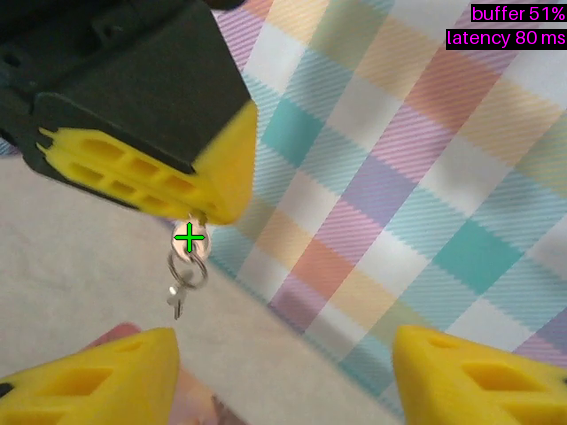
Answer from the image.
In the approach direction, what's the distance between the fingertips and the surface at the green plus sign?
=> 3.9 cm.
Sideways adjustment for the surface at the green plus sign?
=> 3.4 cm left.
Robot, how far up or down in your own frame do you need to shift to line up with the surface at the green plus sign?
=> 1.1 cm up.
